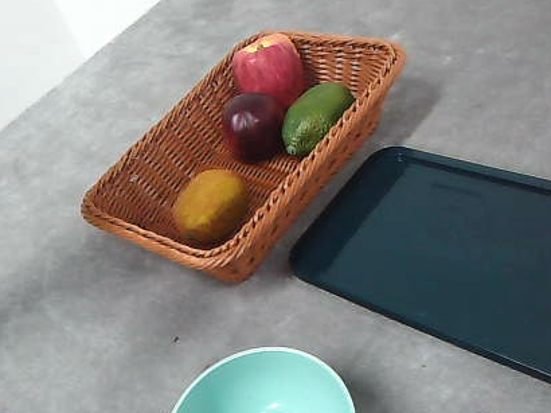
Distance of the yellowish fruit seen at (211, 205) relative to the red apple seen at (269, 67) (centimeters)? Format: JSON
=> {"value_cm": 16.4}
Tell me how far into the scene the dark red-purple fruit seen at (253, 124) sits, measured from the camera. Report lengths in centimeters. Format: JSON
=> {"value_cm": 55.4}
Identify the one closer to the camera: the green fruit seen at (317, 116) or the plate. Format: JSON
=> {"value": "plate"}
